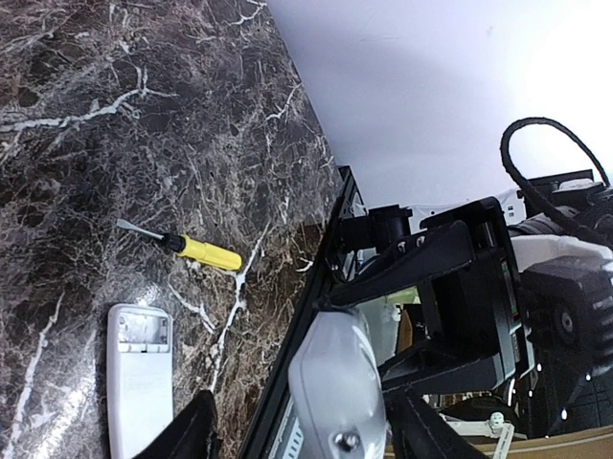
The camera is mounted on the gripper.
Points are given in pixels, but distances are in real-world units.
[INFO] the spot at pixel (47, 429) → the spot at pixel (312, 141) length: 22.5 inches
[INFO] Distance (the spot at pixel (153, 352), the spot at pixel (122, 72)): 9.3 inches
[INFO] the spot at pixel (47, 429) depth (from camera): 5.5 inches
